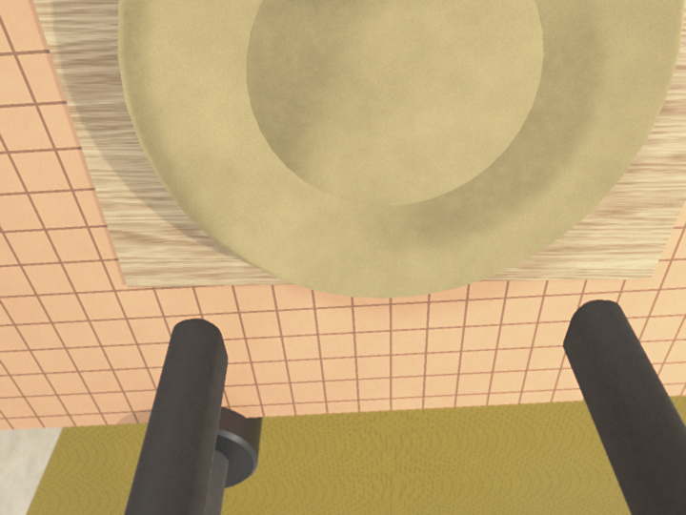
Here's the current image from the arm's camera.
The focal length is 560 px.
Input: What's the left-right separation from the fingertips to the spot at pixel 412,354?
(1) right by 42 millimetres (2) left by 42 millimetres
Output: (1) right by 42 millimetres
Input: the plate at 393,127 less than 400 millimetres from the end effector fingertips
(1) No (2) Yes
Output: (2) Yes
Input: Lateral offset direction of the spot at pixel 525,164 relative to the TCP: left or right?
(1) right (2) left
Output: (1) right
Input: Is the spot at pixel 61,59 positioned less than 100 millimetres from the arm's fingertips?
(1) Yes (2) No
Output: (2) No
Input: Distance from the jaw tips to the spot at pixel 525,164 along the approach axis?
(1) 165 millimetres (2) 76 millimetres
Output: (1) 165 millimetres
